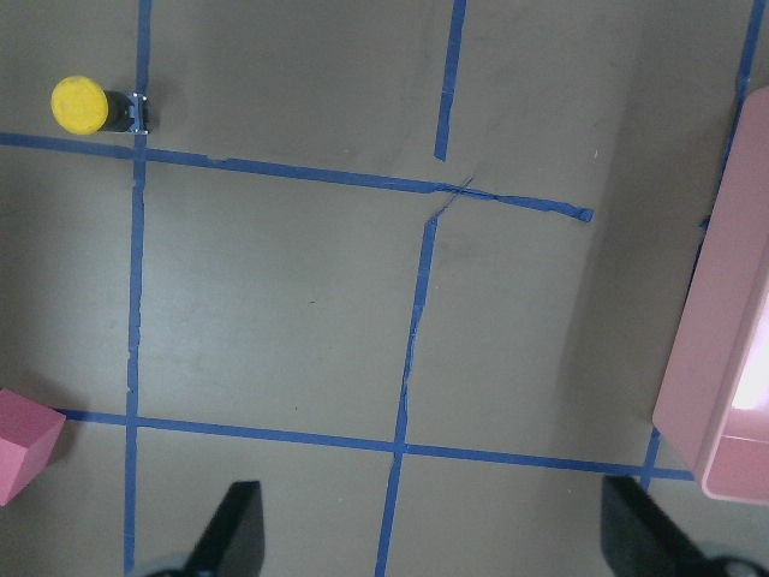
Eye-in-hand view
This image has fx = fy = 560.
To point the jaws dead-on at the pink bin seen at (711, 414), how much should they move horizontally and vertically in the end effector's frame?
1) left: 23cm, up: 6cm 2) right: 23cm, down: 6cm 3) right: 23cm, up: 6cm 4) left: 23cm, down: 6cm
2) right: 23cm, down: 6cm
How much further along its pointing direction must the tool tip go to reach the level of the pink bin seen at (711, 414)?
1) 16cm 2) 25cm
2) 25cm
